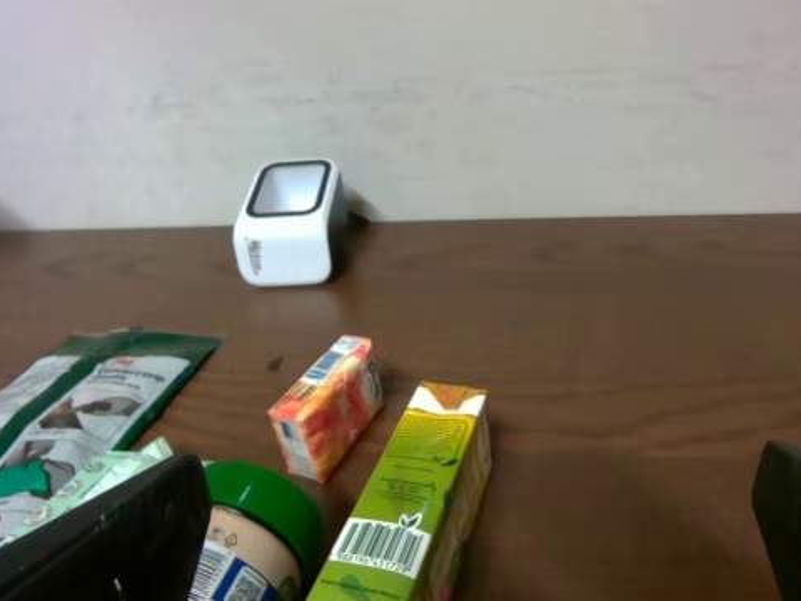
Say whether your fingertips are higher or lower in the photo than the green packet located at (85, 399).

Lower.

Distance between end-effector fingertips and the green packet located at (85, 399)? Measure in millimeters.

369 mm.

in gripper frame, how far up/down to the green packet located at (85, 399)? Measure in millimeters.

Down: 139 mm.

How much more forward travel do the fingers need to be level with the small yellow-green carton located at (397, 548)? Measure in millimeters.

75 mm.

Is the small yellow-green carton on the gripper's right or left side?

Left.

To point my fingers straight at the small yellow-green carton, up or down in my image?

Down.

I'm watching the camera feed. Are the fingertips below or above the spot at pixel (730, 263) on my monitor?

Below.

